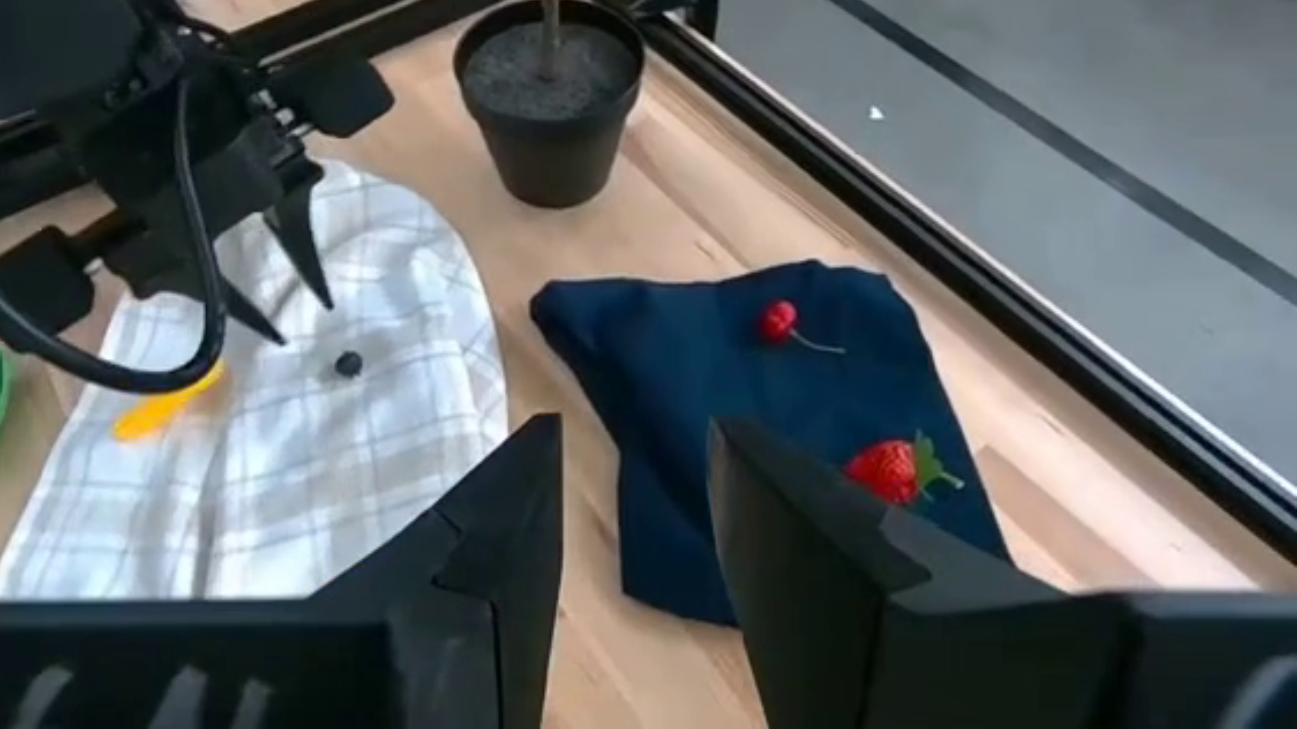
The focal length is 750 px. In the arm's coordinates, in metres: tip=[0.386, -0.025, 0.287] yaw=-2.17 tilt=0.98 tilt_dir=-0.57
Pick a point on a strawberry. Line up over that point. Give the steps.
Strawberry: pixel (894, 467)
Where the gripper would land: (622, 720)
Offset right in the image ~ 0.144 m
Offset up in the image ~ 0.113 m
Image right, in the arm's axes = (cos(yaw), sin(yaw)) = (cos(-2.17), sin(-2.17)) = (-0.564, -0.826)
Image up, in the arm's axes = (-sin(yaw), cos(yaw)) = (0.826, -0.564)
Move = offset right * image right + offset up * image up = 0.144 * (-0.564, -0.826) + 0.113 * (0.826, -0.564) = (0.012, -0.183) m
Target = tip + move = (0.386, -0.025) + (0.012, -0.183) = (0.398, -0.208) m
Length of the move = sqrt(0.012**2 + (-0.183)**2) = 0.183 m
Lined up to begin with (within 0.02 m)? 0.183 >= 0.02, so no
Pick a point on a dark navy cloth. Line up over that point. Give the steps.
Dark navy cloth: pixel (663, 349)
Where the gripper would land: (622, 720)
Offset right in the image ~ 0.029 m
Offset up in the image ~ 0.181 m
Image right, in the arm's axes = (cos(yaw), sin(yaw)) = (cos(-2.17), sin(-2.17)) = (-0.564, -0.826)
Image up, in the arm's axes = (-sin(yaw), cos(yaw)) = (0.826, -0.564)
Move = offset right * image right + offset up * image up = 0.029 * (-0.564, -0.826) + 0.181 * (0.826, -0.564) = (0.133, -0.126) m
Target = tip + move = (0.386, -0.025) + (0.133, -0.126) = (0.519, -0.151) m
Length of the move = sqrt(0.133**2 + (-0.126)**2) = 0.183 m
Lined up to begin with (within 0.02 m)? 0.183 >= 0.02, so no
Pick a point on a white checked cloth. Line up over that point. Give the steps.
White checked cloth: pixel (231, 508)
Where the gripper would land: (622, 720)
Offset right in the image ~ -0.201 m
Offset up in the image ~ 0.095 m
Image right, in the arm's axes = (cos(yaw), sin(yaw)) = (cos(-2.17), sin(-2.17)) = (-0.564, -0.826)
Image up, in the arm's axes = (-sin(yaw), cos(yaw)) = (0.826, -0.564)
Move = offset right * image right + offset up * image up = -0.201 * (-0.564, -0.826) + 0.095 * (0.826, -0.564) = (0.192, 0.112) m
Target = tip + move = (0.386, -0.025) + (0.192, 0.112) = (0.578, 0.087) m
Length of the move = sqrt(0.192**2 + 0.112**2) = 0.222 m
Lined up to begin with (within 0.02 m)? 0.222 >= 0.02, so no
